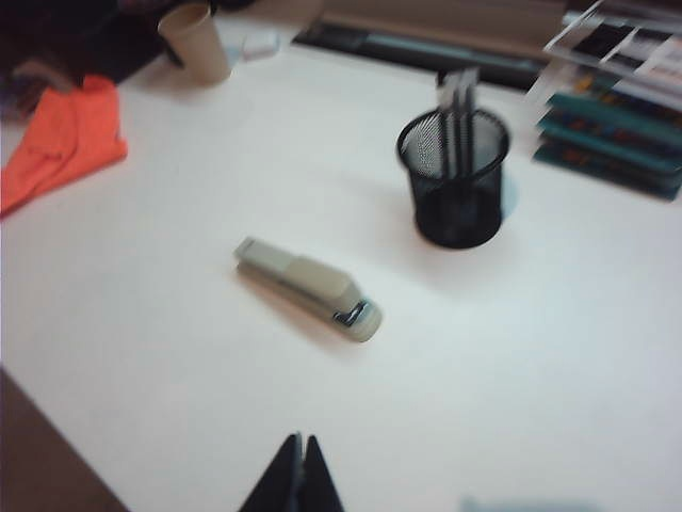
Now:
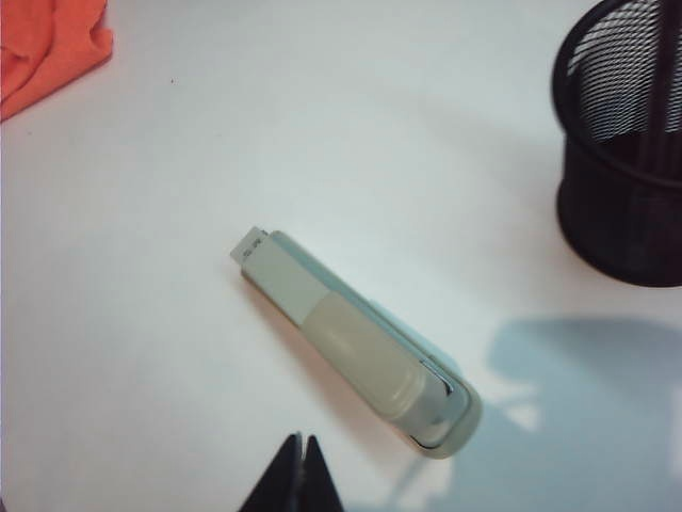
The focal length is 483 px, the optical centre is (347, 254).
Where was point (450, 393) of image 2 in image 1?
[365, 307]
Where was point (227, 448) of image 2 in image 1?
[234, 365]
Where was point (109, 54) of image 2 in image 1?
[124, 153]
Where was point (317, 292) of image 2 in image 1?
[292, 257]
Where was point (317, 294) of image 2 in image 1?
[292, 258]
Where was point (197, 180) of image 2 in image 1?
[200, 224]
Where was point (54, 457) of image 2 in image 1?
[101, 398]
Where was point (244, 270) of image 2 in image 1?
[244, 258]
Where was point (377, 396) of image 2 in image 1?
[329, 289]
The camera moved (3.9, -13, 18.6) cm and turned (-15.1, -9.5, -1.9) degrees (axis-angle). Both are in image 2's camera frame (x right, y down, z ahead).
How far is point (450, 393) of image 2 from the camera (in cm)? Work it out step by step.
Same point in image 1: (365, 307)
Lens distortion: small
Corrected for the turn = (365, 307) rotated by (15.1, 9.5, 1.9) degrees = (448, 180)
Shift in y = 180 − 393 = -213 px
Pixels from centre = 180 − 254 = -74 px
Depth = (focal length × move down − pixels from centre × move ahead) ÷ shift = (483 × (-13) − (-74) × 18.6) ÷ (-213) = (-6279 − (-1376.4)) ÷ (-213) = -4902.6 ÷ (-213) = 23.0 cm
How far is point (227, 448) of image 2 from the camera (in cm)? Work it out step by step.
Same point in image 1: (234, 365)
Lens distortion: small
Corrected for the turn = (234, 365) rotated by (15.1, 9.5, 1.9) degrees = (317, 232)
Shift in y = 232 − 448 = -216 px
Pixels from centre = 232 − 254 = -22 px
Depth = (focal length × move down − pixels from centre × move ahead) ÷ shift = (483 × (-13) − (-22) × 18.6) ÷ (-216) = (-6279 − (-409.2)) ÷ (-216) = -5869.8 ÷ (-216) = 27.2 cm
